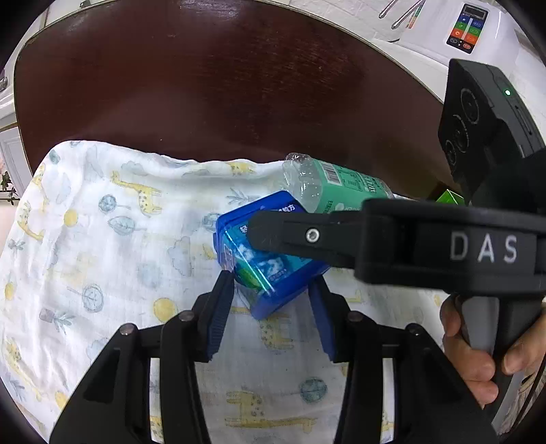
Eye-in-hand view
### Can you tell how far the giraffe-print cloth at (113,239) is from the camera? Don't guess: give "NOT_FOUND" if it isn't shown.
0.124 meters.

### What's the z-distance of the blue plastic gum box from the camera? Don't guess: give "NOT_FOUND" if it isn't shown.
0.098 meters.

### Is it more than 0.2 meters from the camera to the spot at (308,200)?
No.

### How far is the spot at (162,79) to the spot at (114,128)?
0.063 meters.

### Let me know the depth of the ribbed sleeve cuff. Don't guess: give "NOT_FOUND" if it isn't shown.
NOT_FOUND

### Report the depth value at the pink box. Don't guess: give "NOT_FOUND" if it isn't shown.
NOT_FOUND

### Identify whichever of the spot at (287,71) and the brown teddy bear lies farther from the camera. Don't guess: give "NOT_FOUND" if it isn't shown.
NOT_FOUND

### From where this photo was taken, how far away is the dark brown table at (222,85)? Don't guess: give "NOT_FOUND" if it isn't shown.
0.129 meters.

